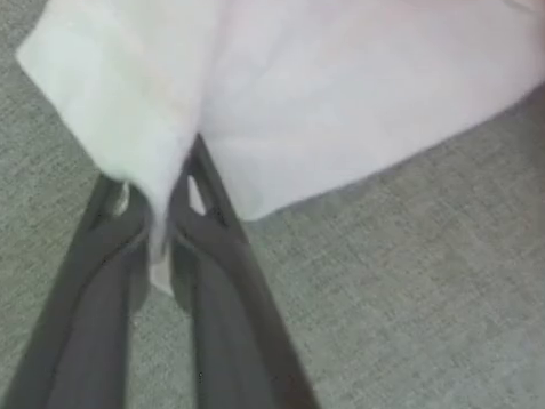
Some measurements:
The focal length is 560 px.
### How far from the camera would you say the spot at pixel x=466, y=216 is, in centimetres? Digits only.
13.0

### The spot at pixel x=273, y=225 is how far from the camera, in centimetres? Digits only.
12.4

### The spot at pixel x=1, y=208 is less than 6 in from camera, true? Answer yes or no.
Yes

